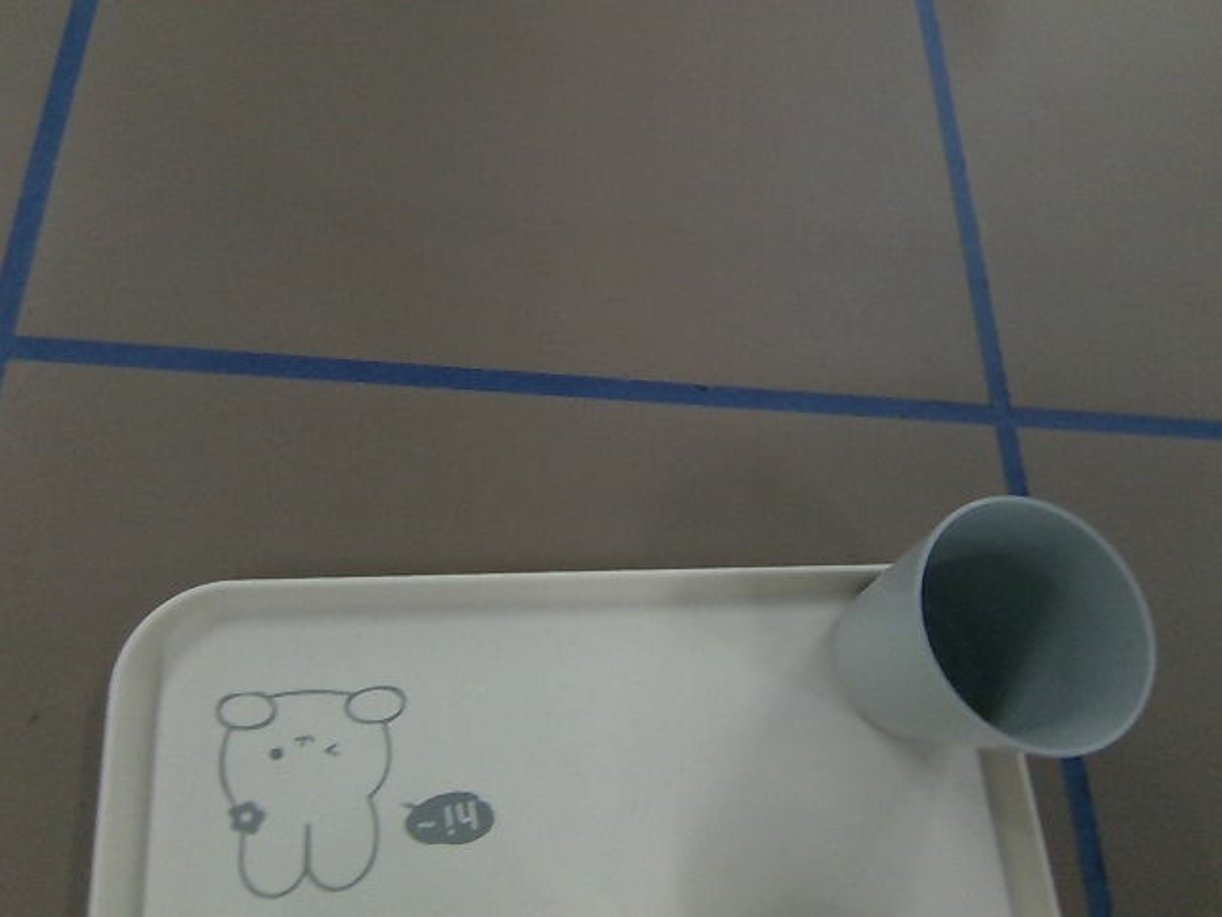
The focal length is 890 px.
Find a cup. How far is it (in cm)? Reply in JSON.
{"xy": [1003, 635], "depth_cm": 32.0}
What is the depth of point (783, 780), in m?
0.315
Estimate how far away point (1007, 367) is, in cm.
39.8
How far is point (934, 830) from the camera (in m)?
0.318
